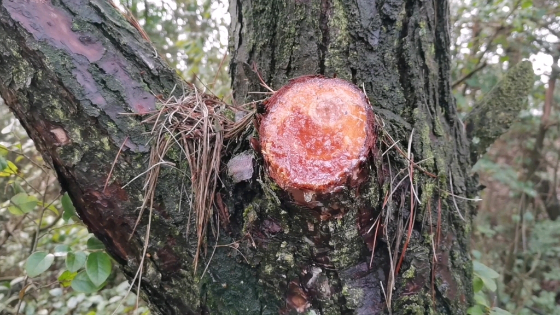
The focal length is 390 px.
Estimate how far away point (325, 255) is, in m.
0.289
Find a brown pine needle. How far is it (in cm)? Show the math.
Location: (114, 163)
Edges: (103, 193), (127, 135)
Apparent span = sqrt((127 - 103)^2 + (193 - 135)^2) = 63 px
Actual span ≈ 4.8 cm
Depth = focal length * actual span / apparent span = 390 * 4.8 / 63 = 29.7 cm
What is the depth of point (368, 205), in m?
0.281
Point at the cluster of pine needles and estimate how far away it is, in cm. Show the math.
Location: (194, 147)
Edges: (194, 268), (196, 88)
Apparent span = sqrt((196 - 194)^2 + (268 - 88)^2) = 180 px
Actual span ≈ 15.0 cm
Depth = focal length * actual span / apparent span = 390 * 15.0 / 180 = 32.5 cm
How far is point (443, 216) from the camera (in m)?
0.336
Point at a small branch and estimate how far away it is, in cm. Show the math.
Location: (499, 108)
Edges: (471, 162), (531, 63)
Apparent span = sqrt((531 - 471)^2 + (162 - 63)^2) = 116 px
Actual span ≈ 11.8 cm
Depth = focal length * actual span / apparent span = 390 * 11.8 / 116 = 39.7 cm
